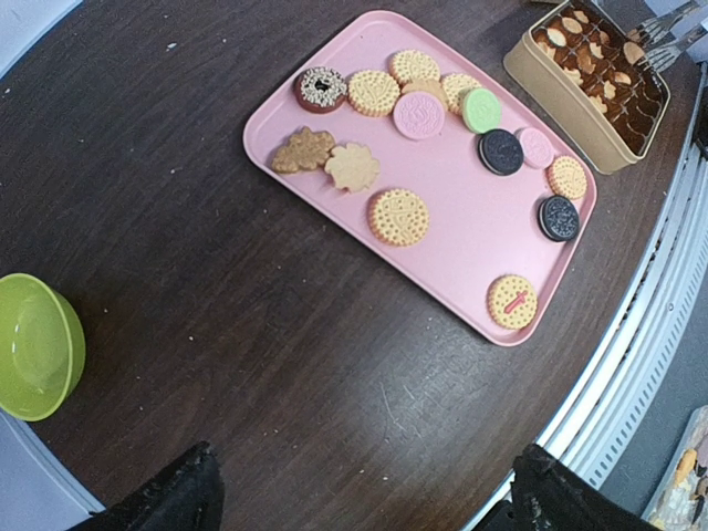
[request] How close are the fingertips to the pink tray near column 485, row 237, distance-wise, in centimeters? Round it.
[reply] About 26 centimeters straight-line.
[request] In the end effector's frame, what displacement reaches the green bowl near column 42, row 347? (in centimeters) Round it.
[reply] The gripper should go 28 centimeters left, 7 centimeters down and 13 centimeters forward.
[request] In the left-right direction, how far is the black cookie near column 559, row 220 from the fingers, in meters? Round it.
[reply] It comes to 0.18 meters right.
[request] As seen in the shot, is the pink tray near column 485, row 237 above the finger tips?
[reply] Yes.
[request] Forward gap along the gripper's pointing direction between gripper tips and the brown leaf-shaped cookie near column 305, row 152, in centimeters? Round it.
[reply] Around 24 centimeters forward.
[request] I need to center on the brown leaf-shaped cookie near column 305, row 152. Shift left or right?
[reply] Left, judging by the image.
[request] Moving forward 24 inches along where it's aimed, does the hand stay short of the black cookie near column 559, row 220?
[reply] no
